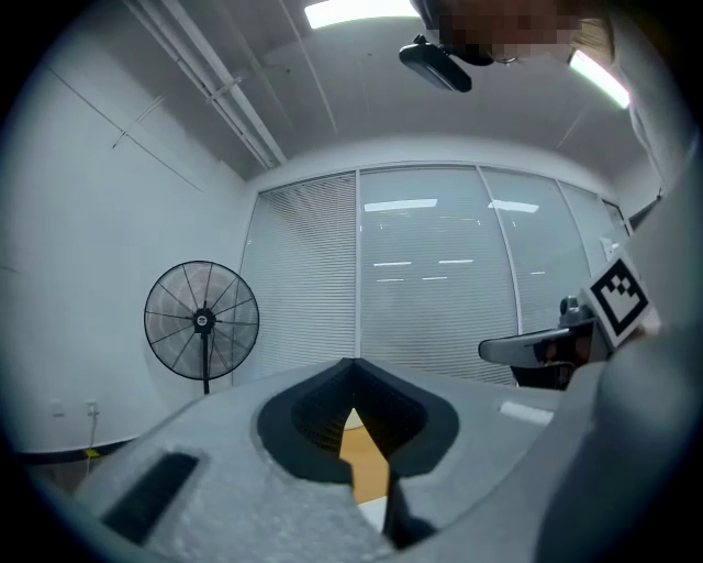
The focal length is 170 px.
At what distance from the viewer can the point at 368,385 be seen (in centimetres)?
9.0

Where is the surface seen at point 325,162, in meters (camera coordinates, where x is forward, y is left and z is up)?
(1.461, 0.261, 1.167)

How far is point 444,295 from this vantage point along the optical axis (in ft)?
3.20

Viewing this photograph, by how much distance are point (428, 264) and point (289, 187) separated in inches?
57.82

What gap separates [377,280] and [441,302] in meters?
0.43

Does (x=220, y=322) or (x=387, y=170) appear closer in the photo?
(x=220, y=322)

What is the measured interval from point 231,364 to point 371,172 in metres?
1.88

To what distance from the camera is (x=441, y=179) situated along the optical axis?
117.8 centimetres

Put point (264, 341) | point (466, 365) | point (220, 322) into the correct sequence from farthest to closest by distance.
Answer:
point (264, 341) > point (220, 322) > point (466, 365)

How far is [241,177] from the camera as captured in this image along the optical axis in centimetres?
155.2

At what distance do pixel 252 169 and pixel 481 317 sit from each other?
9.151ft

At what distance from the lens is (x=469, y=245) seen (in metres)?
1.01

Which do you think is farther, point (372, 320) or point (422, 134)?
point (422, 134)

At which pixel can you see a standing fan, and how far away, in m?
[202,321], 0.857 m

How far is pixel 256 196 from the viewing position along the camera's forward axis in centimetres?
154.4

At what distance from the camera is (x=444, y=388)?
0.209 ft

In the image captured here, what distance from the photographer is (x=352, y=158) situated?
141.3cm

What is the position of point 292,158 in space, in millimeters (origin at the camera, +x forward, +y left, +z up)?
(1595, 671, 1360)
